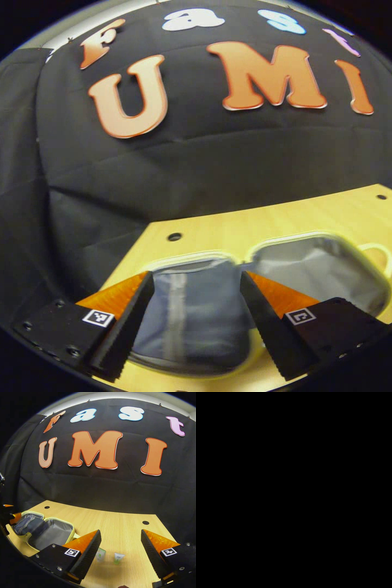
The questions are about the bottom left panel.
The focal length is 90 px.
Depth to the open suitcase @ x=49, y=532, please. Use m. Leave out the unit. 0.365
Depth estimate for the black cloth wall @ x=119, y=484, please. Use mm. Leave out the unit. 568
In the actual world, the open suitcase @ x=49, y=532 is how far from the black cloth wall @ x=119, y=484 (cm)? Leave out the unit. 52.6
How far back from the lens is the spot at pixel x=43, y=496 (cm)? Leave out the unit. 77.7
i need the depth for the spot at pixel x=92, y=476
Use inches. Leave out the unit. 23.5
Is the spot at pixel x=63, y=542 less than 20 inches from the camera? yep
